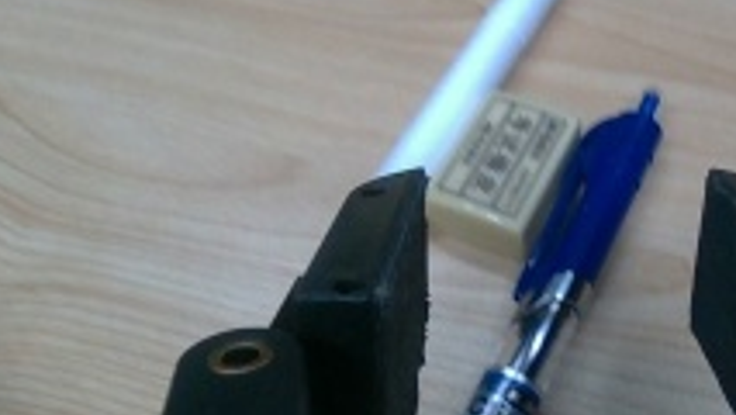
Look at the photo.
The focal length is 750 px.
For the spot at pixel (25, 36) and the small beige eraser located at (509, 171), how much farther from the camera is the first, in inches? 2.8 inches
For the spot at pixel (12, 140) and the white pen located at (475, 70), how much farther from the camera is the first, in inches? 1.1 inches
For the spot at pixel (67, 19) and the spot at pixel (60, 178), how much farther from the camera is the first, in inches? 1.3 inches
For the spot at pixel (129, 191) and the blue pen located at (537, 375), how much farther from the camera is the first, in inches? 2.1 inches
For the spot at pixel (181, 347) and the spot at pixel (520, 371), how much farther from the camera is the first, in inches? 1.1 inches
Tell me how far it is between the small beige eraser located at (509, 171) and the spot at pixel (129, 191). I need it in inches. 3.5 inches
